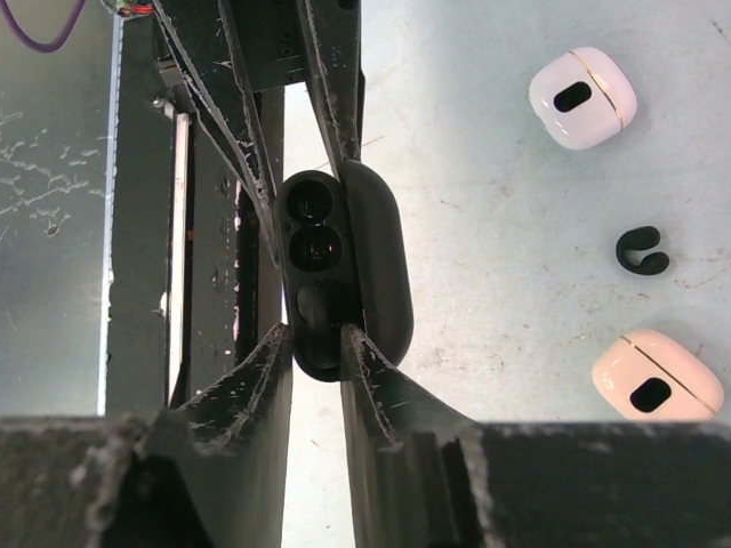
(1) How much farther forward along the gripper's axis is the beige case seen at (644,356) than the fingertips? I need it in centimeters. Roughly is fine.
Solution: 4 centimeters more.
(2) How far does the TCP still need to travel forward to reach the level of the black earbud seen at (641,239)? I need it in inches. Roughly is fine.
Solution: 4 inches in the pointing direction.
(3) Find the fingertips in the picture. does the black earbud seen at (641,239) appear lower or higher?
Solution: In the picture, the black earbud seen at (641,239) appears higher than the fingertips.
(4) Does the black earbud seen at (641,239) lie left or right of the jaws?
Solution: Right, judging by the image.
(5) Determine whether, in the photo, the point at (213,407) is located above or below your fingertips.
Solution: The point at (213,407) appears below the fingertips in the photo.
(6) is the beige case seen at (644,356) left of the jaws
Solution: no
